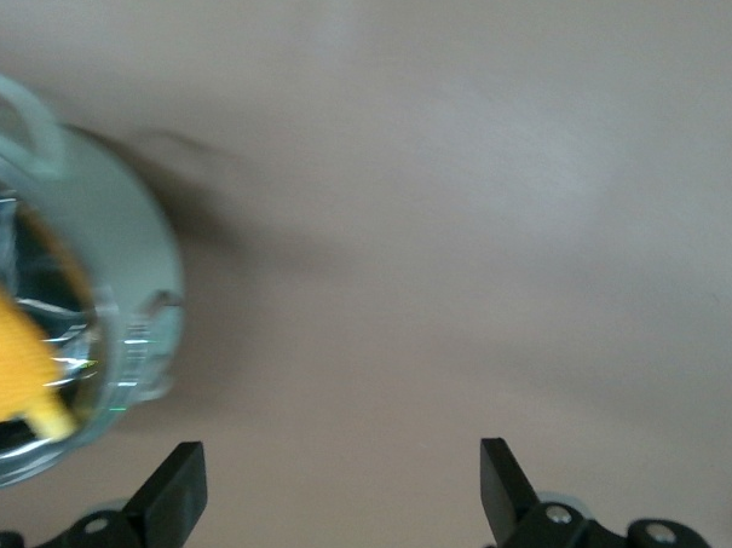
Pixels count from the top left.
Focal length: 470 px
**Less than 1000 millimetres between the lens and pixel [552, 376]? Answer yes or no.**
Yes.

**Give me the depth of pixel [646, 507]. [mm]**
~510 millimetres.

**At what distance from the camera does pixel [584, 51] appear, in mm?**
~372 millimetres.

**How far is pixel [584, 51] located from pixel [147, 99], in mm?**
~352 millimetres.

